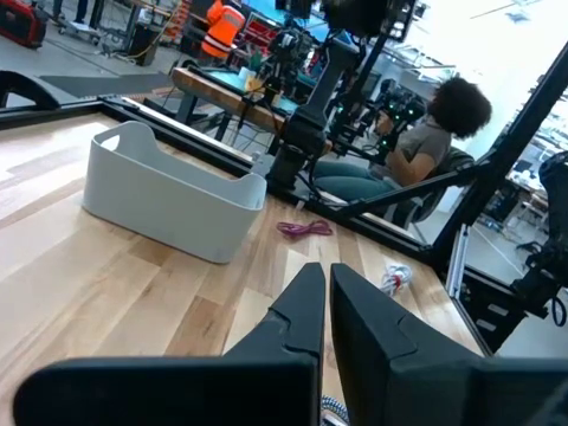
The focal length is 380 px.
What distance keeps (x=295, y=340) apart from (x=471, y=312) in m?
0.866

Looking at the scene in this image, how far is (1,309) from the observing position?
11.35 inches

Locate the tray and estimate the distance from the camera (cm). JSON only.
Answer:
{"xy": [167, 194], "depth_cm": 42.5}

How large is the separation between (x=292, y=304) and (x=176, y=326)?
11.69 inches

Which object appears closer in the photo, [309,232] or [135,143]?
[135,143]

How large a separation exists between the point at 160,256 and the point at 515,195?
510.0cm

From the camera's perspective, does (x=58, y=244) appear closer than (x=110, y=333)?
No

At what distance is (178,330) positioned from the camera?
0.342m

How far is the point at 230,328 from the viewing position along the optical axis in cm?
37.3

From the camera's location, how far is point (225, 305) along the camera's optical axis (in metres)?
0.400

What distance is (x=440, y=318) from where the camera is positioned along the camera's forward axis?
59.0cm

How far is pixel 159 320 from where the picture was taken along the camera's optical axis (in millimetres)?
343

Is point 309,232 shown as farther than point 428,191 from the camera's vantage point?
No

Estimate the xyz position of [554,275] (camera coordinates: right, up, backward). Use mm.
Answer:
(563, -129, -765)

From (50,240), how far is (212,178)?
23.2cm

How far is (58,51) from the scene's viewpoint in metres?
4.154

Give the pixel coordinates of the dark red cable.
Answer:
[304,228]

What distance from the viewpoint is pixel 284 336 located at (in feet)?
0.214

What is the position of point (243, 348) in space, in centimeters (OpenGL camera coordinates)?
(-0.6, -2.2, -6.2)
